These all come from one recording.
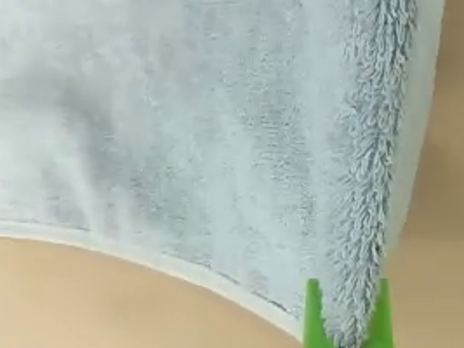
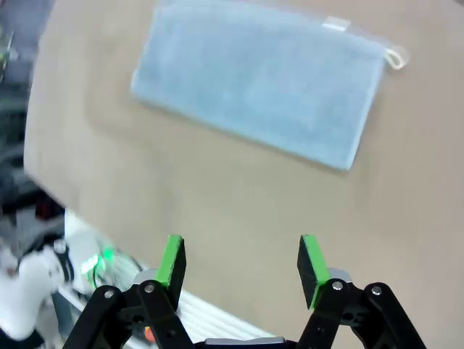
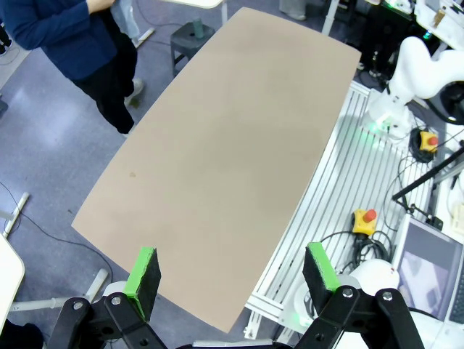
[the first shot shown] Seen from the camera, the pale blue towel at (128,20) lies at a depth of 22.5 centimeters.
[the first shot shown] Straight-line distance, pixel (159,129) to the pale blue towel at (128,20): 4.2 centimeters.
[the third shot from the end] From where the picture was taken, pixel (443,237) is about 21.3 centimeters away.
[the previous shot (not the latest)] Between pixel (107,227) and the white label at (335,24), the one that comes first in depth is the white label at (335,24).
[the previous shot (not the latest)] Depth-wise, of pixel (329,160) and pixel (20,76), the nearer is pixel (329,160).
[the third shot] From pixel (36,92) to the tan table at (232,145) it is 254.1 centimeters.
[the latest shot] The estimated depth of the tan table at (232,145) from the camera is 83.0 centimeters.
